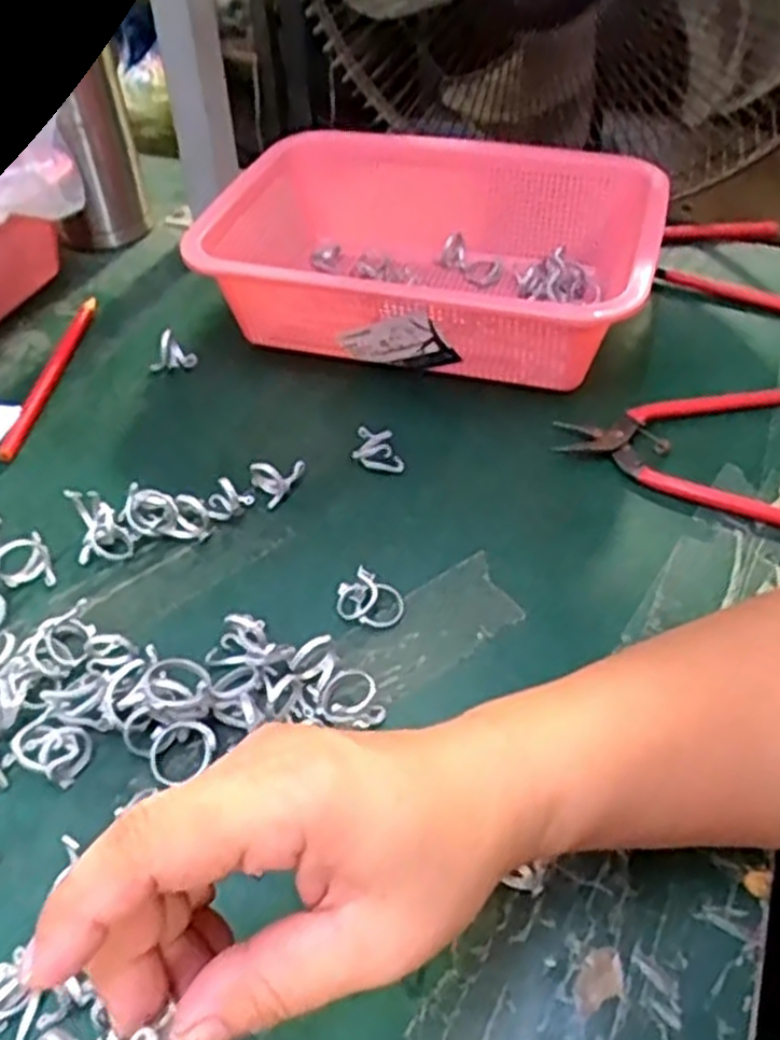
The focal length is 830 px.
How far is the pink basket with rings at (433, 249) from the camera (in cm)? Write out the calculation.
Endpoints: (191, 224), (651, 290)
Actual span ≈ 29.2 cm
Span in pixels = √((651 - 191)² + (290 - 224)²) = 465 px
Depth = focal length · actual span / span in pixels = 830 · 29.2 / 465 = 52.1 cm
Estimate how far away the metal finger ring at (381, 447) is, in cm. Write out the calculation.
Endpoints: (351, 457), (401, 457)
Actual span ≈ 2.7 cm
Span in pixels = 401 - 351 = 50 px
Depth = focal length · actual span / span in pixels = 830 · 2.7 / 50 = 44.8 cm
